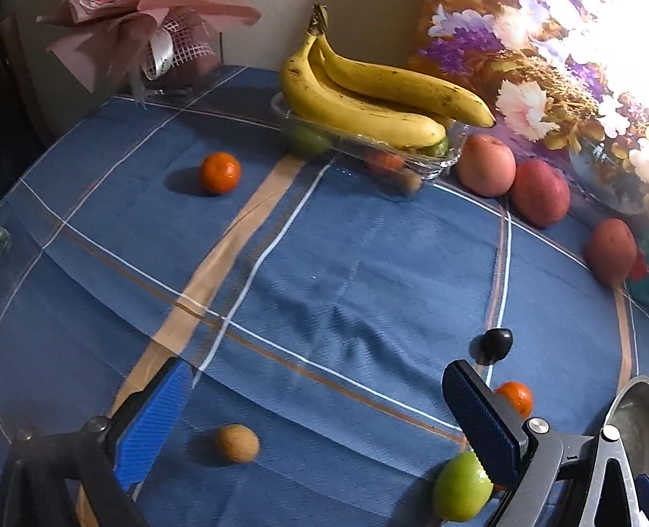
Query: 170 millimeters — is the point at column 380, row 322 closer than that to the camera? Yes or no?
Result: no
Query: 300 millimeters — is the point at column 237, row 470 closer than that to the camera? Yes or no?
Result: yes
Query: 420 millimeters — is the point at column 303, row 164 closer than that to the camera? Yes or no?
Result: yes
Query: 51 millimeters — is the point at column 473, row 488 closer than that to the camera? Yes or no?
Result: no
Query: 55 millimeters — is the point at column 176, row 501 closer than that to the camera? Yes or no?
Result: no
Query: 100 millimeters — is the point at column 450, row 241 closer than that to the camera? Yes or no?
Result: no
